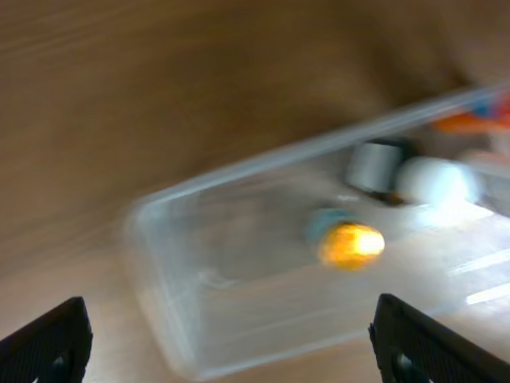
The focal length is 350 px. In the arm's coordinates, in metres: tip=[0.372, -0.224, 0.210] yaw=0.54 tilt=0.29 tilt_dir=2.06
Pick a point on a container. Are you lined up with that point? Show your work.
Container: pixel (249, 306)
Where the gripper would land: (230, 189)
Gap right in the image ≈ 0.019 m
Gap up in the image ≈ -0.116 m
Image right, in the arm's axes = (cos(yaw), sin(yaw)) = (cos(0.54), sin(0.54)) = (0.858, 0.514)
Image up, in the arm's axes = (-sin(yaw), cos(yaw)) = (-0.514, 0.858)
Move = gap right × image right + gap up × image up = 0.019 × (0.858, 0.514) + (-0.116) × (-0.514, 0.858) = (0.076, -0.090) m
Target = tip + move = (0.372, -0.224) + (0.076, -0.090) = (0.448, -0.314) m
Distance to move = √(0.076² + (-0.090)²) = 0.118 m
Lined up (within 0.02 m)? 0.118 ≥ 0.02, so no
